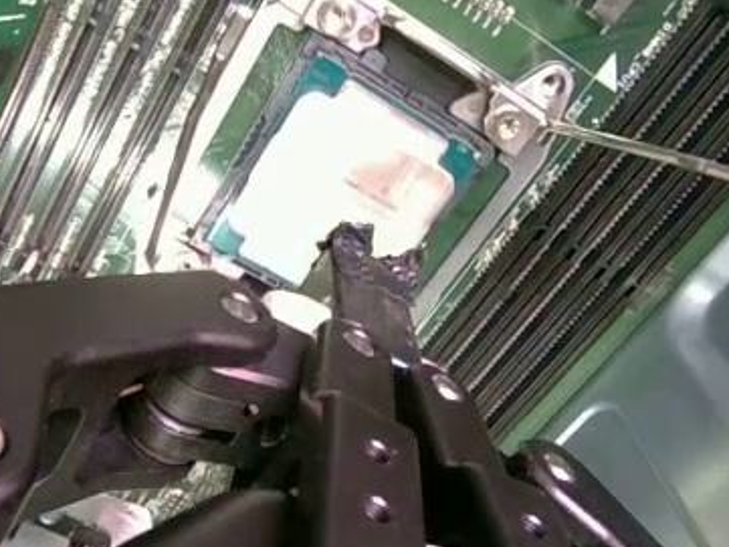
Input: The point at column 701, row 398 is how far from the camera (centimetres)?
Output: 19.6 cm.
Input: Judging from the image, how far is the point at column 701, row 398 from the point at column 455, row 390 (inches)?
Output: 3.8 in.
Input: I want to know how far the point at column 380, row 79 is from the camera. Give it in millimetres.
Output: 183 mm.
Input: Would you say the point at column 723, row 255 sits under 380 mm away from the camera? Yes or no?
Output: Yes.
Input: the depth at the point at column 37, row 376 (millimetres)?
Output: 78 mm.
